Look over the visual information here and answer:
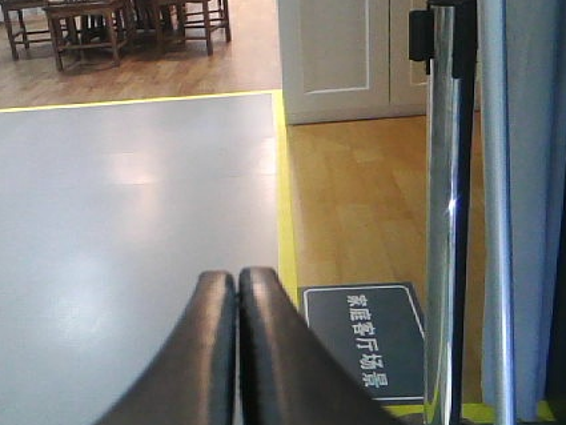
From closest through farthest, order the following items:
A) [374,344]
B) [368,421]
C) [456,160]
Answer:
[368,421], [456,160], [374,344]

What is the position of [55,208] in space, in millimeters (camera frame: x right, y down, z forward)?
(-836, -13, 2369)

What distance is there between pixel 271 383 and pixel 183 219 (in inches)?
86.82

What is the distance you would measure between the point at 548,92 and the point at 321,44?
5.854 ft

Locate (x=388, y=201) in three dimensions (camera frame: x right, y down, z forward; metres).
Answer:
(0.351, -0.038, 2.244)

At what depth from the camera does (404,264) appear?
192.1 centimetres

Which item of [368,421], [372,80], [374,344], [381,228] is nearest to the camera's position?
[368,421]

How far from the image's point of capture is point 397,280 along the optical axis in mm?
1871

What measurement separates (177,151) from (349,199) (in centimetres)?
91.4

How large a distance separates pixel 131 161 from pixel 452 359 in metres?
2.02

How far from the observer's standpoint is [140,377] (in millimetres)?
84

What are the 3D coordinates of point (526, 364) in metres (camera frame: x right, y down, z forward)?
(0.479, 0.297, 1.385)

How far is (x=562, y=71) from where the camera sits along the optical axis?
1047 millimetres

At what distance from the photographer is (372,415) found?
7.7 centimetres

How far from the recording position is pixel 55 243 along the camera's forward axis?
83.31 inches

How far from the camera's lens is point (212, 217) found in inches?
89.91

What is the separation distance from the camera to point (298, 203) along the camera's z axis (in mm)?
2324

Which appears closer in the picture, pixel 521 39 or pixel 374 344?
pixel 521 39

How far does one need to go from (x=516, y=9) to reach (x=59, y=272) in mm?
1465

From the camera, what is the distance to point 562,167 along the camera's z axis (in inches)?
43.61

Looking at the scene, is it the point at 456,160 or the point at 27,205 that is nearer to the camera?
the point at 456,160

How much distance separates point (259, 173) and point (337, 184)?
36.7 cm
